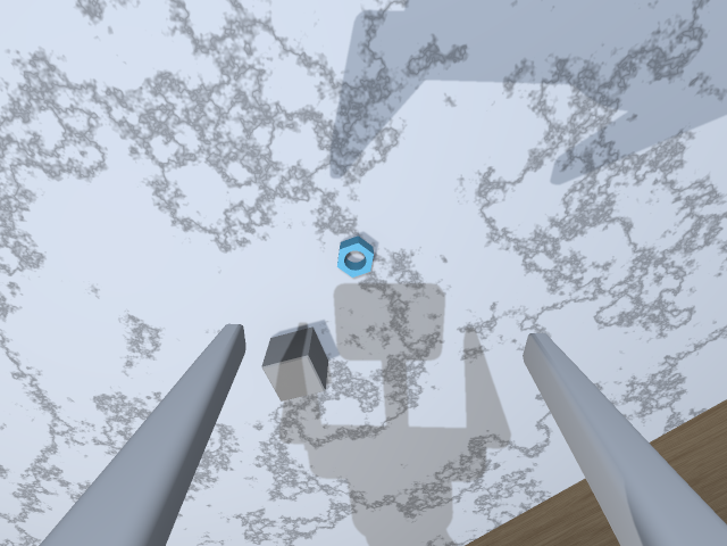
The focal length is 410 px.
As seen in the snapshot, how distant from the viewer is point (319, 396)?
0.965ft

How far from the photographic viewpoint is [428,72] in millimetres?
194

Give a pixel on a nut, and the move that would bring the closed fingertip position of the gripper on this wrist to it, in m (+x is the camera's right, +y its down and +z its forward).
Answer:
[358, 265], offset (-0.011, -0.028, 0.099)

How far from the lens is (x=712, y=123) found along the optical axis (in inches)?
8.11

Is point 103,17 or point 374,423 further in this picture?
point 374,423

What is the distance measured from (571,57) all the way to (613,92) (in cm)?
2.9

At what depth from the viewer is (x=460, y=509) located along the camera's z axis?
361 millimetres

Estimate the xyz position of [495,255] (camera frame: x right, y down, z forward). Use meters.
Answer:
(0.078, -0.010, 0.241)

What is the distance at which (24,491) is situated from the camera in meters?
0.34

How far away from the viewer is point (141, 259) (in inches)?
9.47

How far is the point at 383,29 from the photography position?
185 millimetres

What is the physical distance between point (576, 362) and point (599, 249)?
86mm

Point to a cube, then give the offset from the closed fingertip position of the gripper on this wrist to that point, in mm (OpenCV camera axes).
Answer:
(295, 364), offset (-47, 31, 102)

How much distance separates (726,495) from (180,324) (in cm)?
223.4

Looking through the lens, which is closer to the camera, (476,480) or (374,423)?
(374,423)

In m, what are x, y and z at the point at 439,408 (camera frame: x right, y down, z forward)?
(0.056, 0.100, 0.301)

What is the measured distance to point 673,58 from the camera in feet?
0.63

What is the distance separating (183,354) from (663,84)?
31.2 centimetres

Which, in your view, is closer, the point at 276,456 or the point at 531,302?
the point at 531,302
